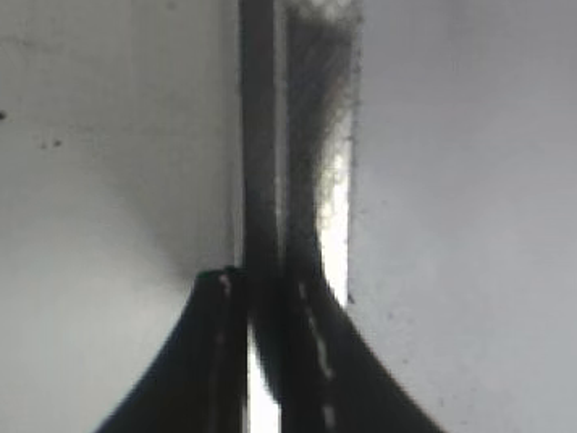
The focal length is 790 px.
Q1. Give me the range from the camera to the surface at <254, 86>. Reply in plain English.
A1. In this image, the depth of the surface at <254, 86> is roughly 109 mm.

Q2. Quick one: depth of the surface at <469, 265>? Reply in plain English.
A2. Seen from the camera, the surface at <469, 265> lies at a depth of 128 mm.

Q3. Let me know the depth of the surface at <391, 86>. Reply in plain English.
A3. The surface at <391, 86> is at a depth of 111 mm.

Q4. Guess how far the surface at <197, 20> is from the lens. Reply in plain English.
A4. The distance between the lens and the surface at <197, 20> is 105 mm.

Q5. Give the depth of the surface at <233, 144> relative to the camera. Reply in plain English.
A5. The surface at <233, 144> has a depth from the camera of 115 mm.

